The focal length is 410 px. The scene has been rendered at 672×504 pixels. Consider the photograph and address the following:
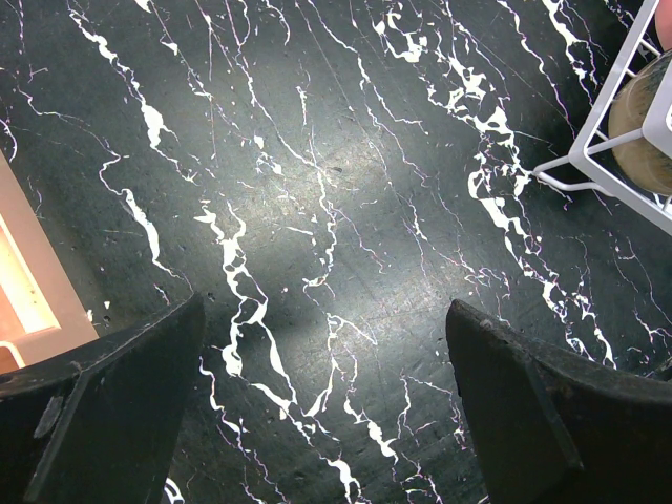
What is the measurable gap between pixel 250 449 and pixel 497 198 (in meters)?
0.25

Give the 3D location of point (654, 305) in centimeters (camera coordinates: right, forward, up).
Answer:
(26.9, 33.6, -4.1)

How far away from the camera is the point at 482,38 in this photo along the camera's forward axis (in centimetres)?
31.4

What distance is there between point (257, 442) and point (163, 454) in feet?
0.56

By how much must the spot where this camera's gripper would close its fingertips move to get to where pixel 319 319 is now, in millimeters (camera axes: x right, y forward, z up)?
(-4, 132, -25)

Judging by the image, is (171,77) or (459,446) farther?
(459,446)

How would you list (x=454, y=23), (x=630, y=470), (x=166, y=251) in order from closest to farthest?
(x=630, y=470), (x=166, y=251), (x=454, y=23)

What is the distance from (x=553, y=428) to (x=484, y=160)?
26.7 centimetres

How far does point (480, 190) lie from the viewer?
308 millimetres

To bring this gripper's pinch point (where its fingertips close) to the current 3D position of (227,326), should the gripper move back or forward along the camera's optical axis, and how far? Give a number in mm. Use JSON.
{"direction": "forward", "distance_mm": 120}

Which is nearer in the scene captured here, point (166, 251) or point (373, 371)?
point (166, 251)

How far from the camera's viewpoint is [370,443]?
0.28 m

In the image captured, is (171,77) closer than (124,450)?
No

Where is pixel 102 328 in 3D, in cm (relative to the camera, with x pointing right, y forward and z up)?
(-14.1, 25.4, -4.6)

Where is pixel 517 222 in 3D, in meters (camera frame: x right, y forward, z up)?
(0.144, 0.313, 0.025)

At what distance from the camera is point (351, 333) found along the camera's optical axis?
28.5 centimetres

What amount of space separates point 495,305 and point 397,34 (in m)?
0.21

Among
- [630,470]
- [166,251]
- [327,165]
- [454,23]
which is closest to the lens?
[630,470]

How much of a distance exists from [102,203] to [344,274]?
16.3 centimetres

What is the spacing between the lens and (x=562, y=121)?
1.066 feet

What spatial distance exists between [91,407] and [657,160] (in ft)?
1.01

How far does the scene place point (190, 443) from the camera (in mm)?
262

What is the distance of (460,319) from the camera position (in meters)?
0.13

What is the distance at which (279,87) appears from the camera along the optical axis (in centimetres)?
28.2

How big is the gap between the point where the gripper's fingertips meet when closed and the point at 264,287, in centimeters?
13.2

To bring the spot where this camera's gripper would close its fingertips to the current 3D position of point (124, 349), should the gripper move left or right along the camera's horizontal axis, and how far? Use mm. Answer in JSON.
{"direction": "left", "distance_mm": 45}

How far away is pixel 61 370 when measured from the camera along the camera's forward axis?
8.1 cm
